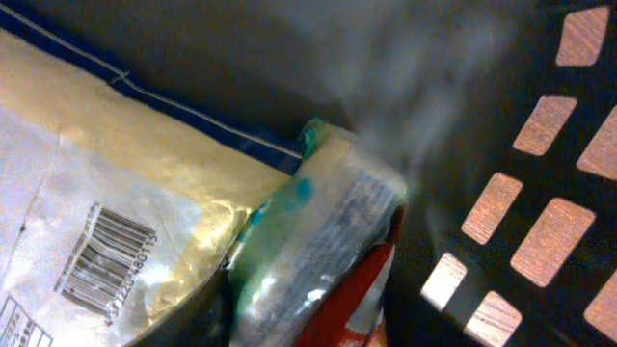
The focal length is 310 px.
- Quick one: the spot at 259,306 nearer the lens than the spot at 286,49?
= Yes
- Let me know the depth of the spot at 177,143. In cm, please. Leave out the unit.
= 8.8
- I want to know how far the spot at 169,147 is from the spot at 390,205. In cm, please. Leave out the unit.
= 6.2
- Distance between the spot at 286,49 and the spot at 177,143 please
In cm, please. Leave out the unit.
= 4.9
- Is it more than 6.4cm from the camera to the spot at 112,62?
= Yes
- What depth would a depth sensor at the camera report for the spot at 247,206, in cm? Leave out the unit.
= 8.4
